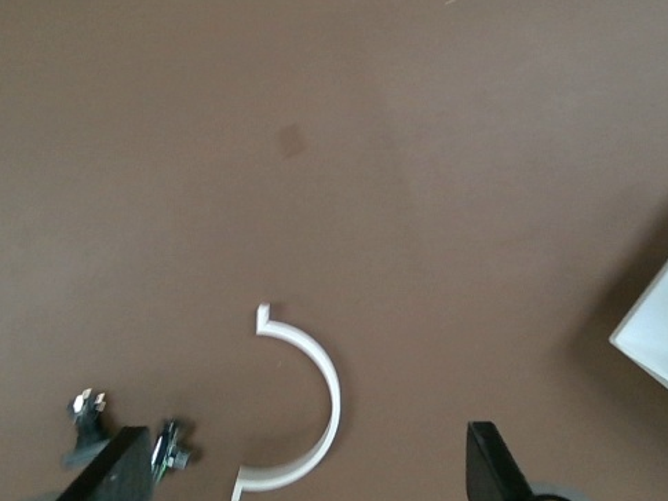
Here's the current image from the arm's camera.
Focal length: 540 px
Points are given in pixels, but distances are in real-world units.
Question: distance between the point at <395, 384> and the point at <659, 428>? Reply in plain English.
Answer: approx 10.9 inches

Question: Tell me how far into the scene the point at <420, 247> sits, measured from the camera. Reply in plain English.
Answer: That's 21.2 inches.

Question: Depth to the point at <659, 428>, please. Reply in plain English.
Answer: Its depth is about 21.4 inches.

Question: What's the camera's distance to the point at <606, 150>? Reply in plain English.
Answer: Looks like 21.1 inches.

Question: how far the point at <404, 231> from the point at <409, 293>
Reply in plain English.
Answer: 2.5 inches

Question: how far away is the point at <395, 384> from the camera in this shot
Reply in plain English.
Answer: That's 21.4 inches.

